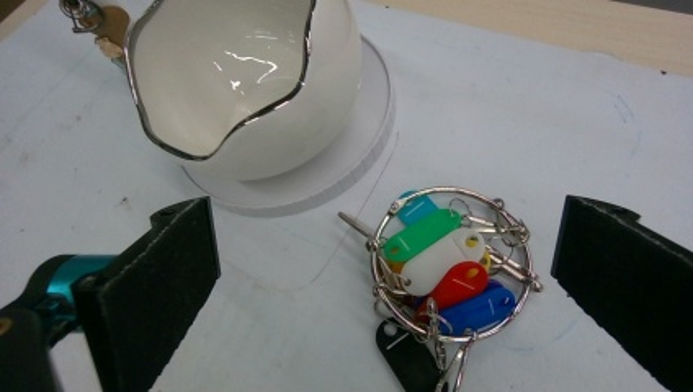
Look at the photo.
Query: What's the length of the vector from pixel [692, 213] to pixel [393, 236]? [inches] Digits only.
Result: 6.3
Query: Distance from pixel [381, 206] to pixel [620, 113]? [inches] Digits only.
Result: 6.3
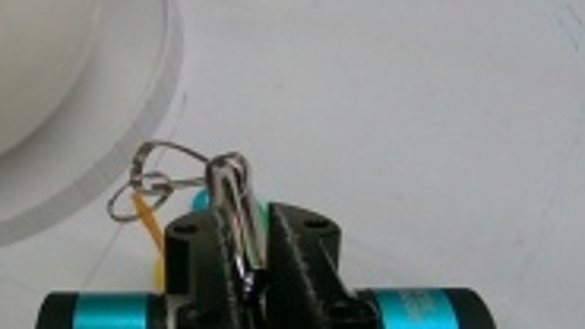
Query: What's the length of the vector from pixel [257, 93] to pixel [352, 124]? [inches] Digits only.
Result: 1.5
Query: Distance from pixel [362, 286] to pixel [441, 286]? [inches] Digits only.
Result: 0.9
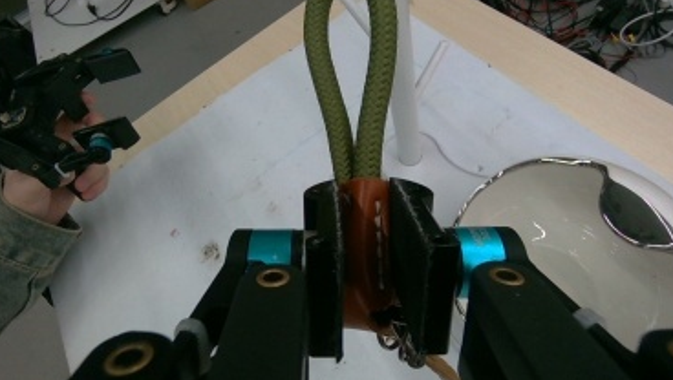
Query: What's the length of the vector from pixel [209, 114] to pixel [668, 22]? [inches] Digits only.
Result: 51.4
Query: Distance from pixel [439, 165] to pixel [196, 203]? [inches] Digits only.
Result: 9.8
